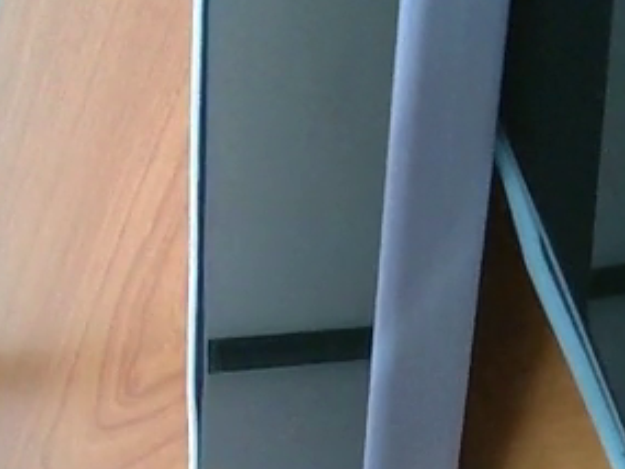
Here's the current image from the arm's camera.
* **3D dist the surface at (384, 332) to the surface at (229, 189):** 5.0 centimetres
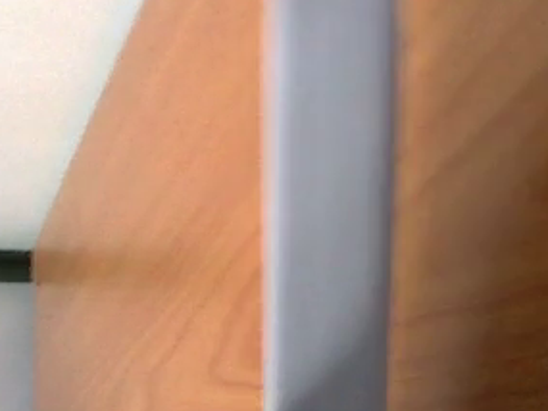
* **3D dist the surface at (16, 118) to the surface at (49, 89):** 4.9 centimetres
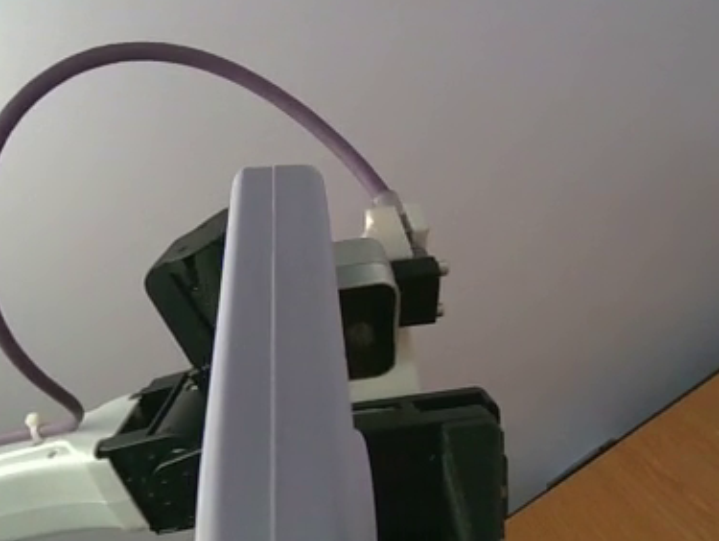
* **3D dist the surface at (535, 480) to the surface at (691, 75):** 43.8 centimetres
